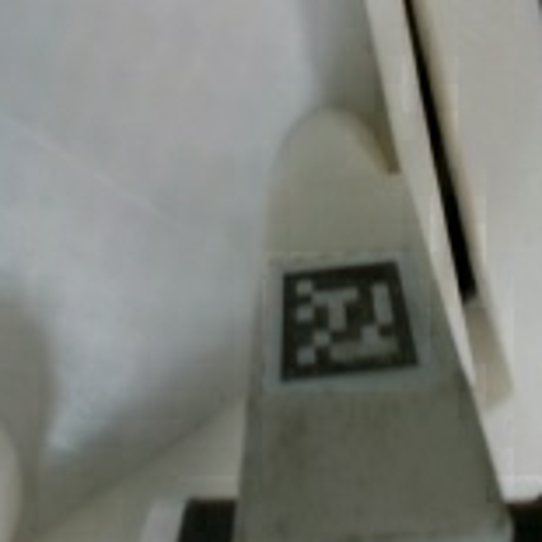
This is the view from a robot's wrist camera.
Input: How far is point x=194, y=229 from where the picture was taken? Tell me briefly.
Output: I'd estimate 5.8 inches.
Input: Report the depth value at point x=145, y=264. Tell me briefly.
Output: The camera is 5.9 inches from point x=145, y=264.
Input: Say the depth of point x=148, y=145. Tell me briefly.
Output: Maybe 5.6 inches.
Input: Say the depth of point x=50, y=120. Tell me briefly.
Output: Around 5.6 inches.
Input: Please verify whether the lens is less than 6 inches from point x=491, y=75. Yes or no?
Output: yes
